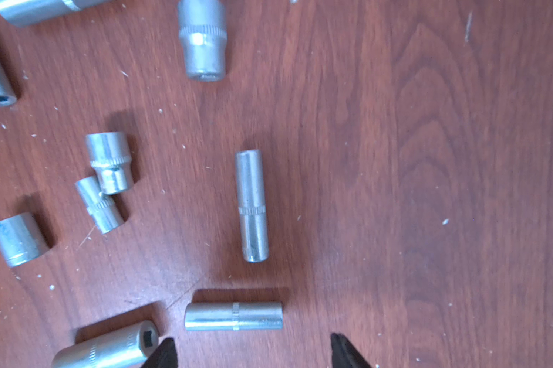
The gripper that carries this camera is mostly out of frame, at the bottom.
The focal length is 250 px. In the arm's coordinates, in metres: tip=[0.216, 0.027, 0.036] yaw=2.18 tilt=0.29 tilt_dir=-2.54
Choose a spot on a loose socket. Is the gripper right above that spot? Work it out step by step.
Loose socket: pixel (232, 316)
Where the gripper would land: (260, 322)
Gap right in the picture: about -0.013 m
Gap up in the picture: about 0.002 m
Picture right, in the arm's axes = (cos(yaw), sin(yaw)) = (cos(2.18), sin(2.18)) = (-0.572, 0.820)
Picture up, in the arm's axes = (-sin(yaw), cos(yaw)) = (-0.820, -0.572)
Move = gap right * picture right + gap up * picture up = -0.013 * (-0.572, 0.820) + 0.002 * (-0.820, -0.572) = (0.006, -0.012) m
New position = tip + move = (0.216, 0.027) + (0.006, -0.012) = (0.222, 0.015) m
Length of the move = sqrt(0.006^2 + (-0.012)^2) = 0.013 m
Lined up (within 0.02 m)? 0.013 < 0.02, so yes
